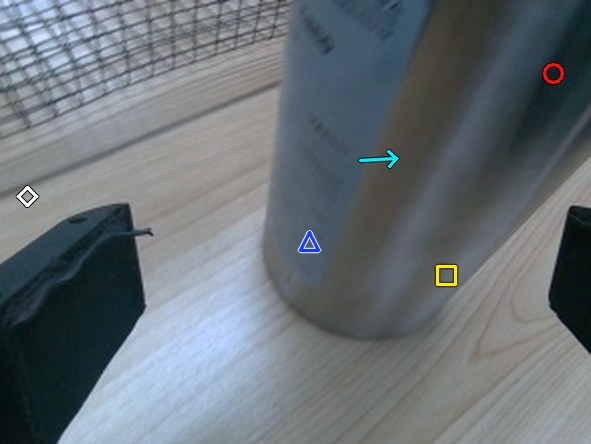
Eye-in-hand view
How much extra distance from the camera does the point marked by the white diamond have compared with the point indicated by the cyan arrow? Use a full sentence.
The range offset of the point marked by the white diamond beyond the point indicated by the cyan arrow is 0.101 metres.
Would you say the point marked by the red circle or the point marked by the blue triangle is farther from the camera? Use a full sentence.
Seen from the camera, of the point marked by the red circle and the point marked by the blue triangle the further one is the point marked by the blue triangle.
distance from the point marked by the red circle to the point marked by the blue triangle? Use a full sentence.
The point marked by the red circle and the point marked by the blue triangle are 0.084 metres apart.
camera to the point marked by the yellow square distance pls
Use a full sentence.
Seen from the camera, the point marked by the yellow square lies at a depth of 0.136 metres.
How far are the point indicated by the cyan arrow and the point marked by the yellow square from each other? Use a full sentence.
Measured point to point, the point indicated by the cyan arrow and the point marked by the yellow square are 0.054 metres apart.
